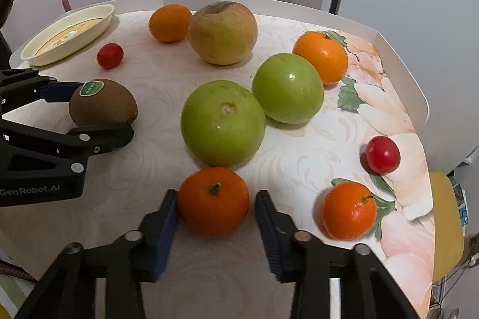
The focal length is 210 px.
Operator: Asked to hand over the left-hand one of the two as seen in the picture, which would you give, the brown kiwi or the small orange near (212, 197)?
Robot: the brown kiwi
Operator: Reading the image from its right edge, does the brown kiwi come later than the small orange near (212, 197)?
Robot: yes
